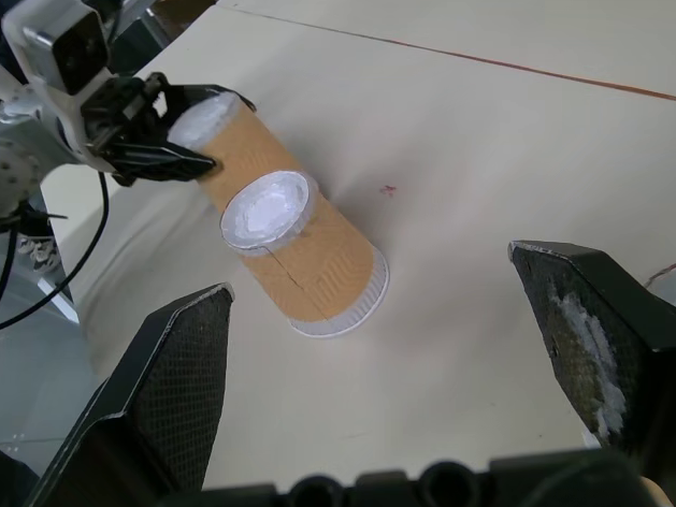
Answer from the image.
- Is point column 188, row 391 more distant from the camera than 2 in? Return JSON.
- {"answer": true}
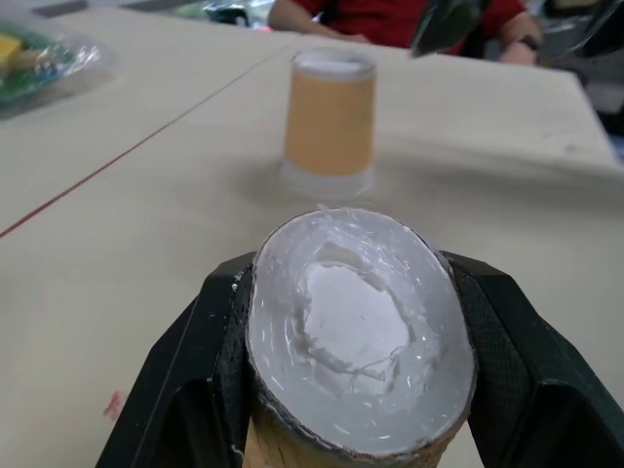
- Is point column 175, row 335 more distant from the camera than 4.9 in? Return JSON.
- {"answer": false}
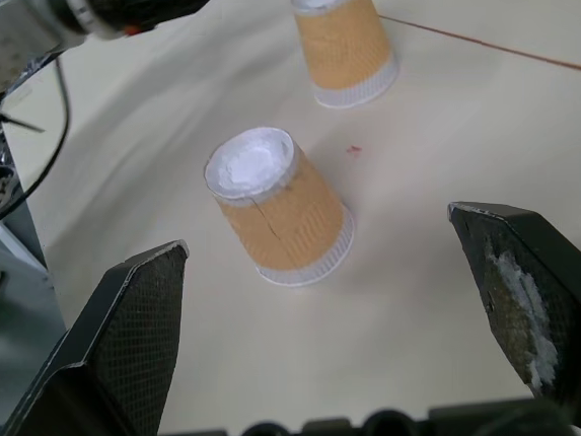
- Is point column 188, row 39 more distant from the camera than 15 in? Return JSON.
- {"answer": true}
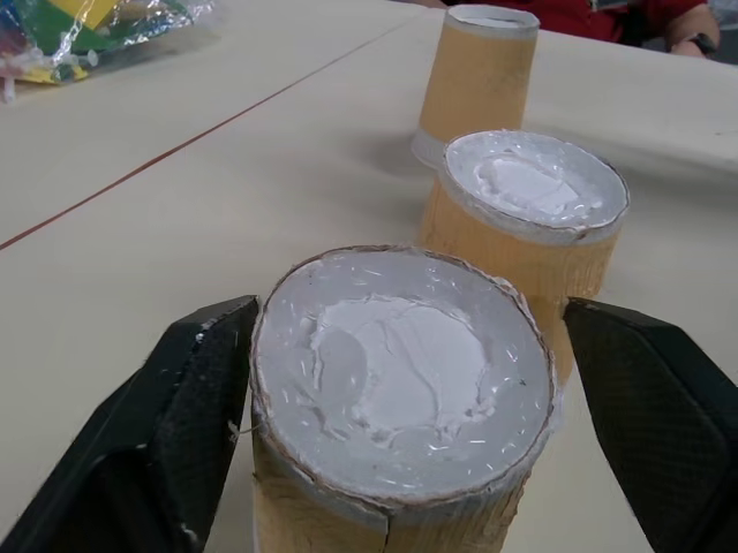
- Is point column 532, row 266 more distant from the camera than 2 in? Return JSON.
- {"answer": true}
